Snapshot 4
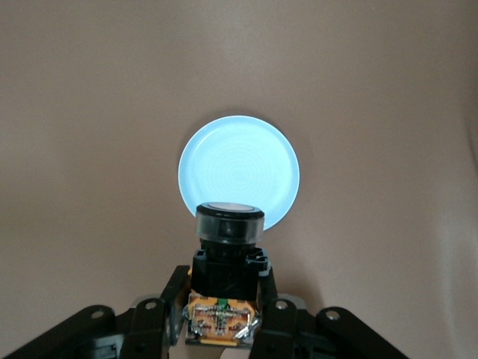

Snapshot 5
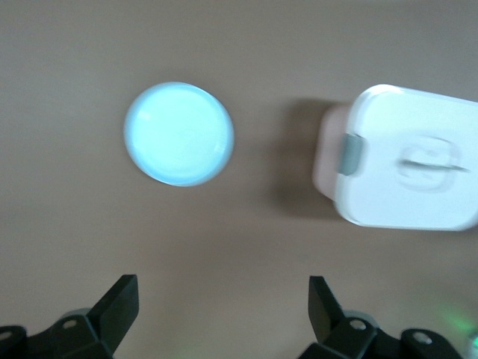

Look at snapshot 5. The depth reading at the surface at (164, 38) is 51 centimetres.
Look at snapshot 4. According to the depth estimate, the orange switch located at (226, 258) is 14 centimetres from the camera.
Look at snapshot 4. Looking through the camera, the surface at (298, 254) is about 48 centimetres away.
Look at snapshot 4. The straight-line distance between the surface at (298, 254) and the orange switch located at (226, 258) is 36 centimetres.
